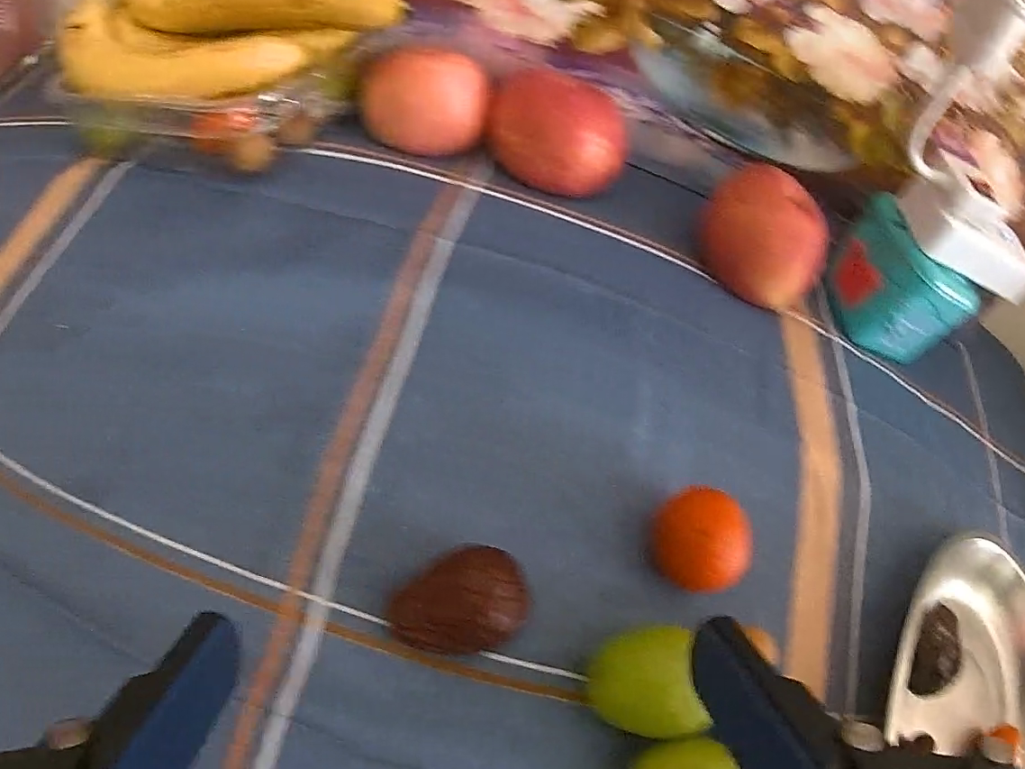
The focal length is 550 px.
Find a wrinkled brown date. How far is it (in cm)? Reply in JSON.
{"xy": [460, 599], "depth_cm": 16.1}
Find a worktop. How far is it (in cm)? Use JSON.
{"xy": [181, 362], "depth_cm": 20.3}
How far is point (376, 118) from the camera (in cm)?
25.8
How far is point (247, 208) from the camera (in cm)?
24.2
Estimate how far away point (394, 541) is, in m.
0.189
